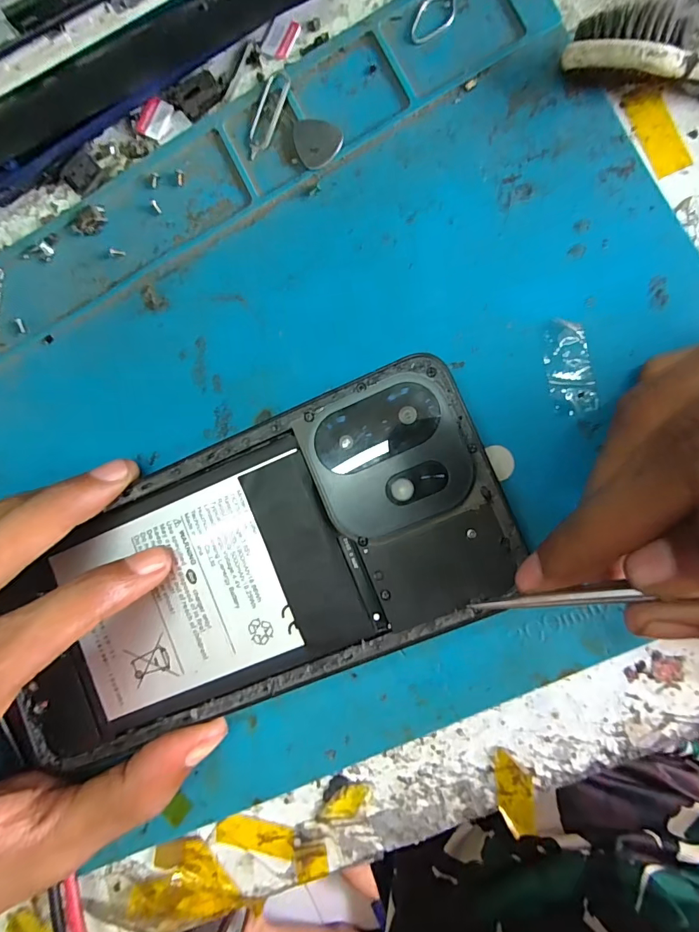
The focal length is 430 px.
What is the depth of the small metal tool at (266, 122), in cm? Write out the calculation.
Opposite edges: (281, 73), (252, 160)
True size parallel to the image plane ≈ 2.8 cm
Apparent size = √((281 − 252)² + (160 − 73)²) = 92 px
Distance from the camera = focal length × true size ÷ apparent size = 430 × 2.8 ÷ 92 = 13.1 cm
